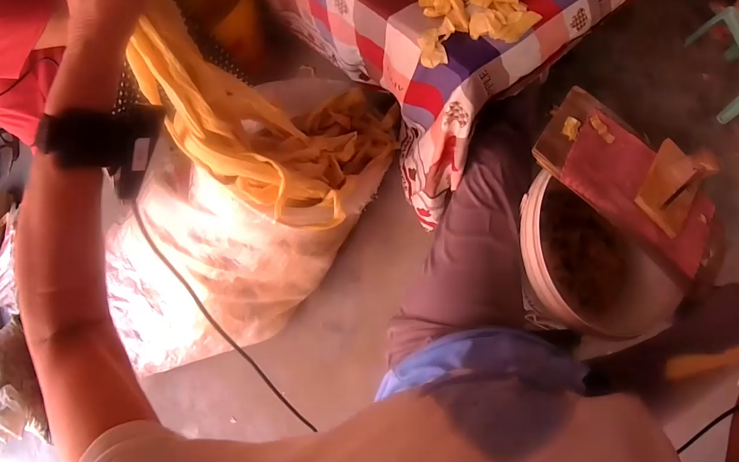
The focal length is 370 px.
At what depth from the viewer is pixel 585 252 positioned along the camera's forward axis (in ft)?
2.226

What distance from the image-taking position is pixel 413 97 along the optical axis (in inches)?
22.48

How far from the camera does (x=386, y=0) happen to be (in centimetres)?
46.7

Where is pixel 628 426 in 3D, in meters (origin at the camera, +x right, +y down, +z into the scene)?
(0.187, 0.138, 0.193)

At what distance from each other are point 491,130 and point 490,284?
0.249 meters

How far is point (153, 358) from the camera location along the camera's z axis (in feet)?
2.478

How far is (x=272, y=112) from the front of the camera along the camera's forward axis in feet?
1.578

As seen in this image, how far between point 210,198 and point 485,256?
424 mm

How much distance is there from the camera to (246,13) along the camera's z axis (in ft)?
2.694

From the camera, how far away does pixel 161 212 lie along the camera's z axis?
2.132 feet

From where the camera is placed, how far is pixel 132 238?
71.3 centimetres

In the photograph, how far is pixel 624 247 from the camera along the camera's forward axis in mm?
663

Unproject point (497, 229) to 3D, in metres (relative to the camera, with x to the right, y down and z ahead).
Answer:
(0.187, -0.004, 0.525)

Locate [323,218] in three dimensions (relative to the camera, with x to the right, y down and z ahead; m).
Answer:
(-0.075, -0.021, 0.603)

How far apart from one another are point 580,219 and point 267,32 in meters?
0.903
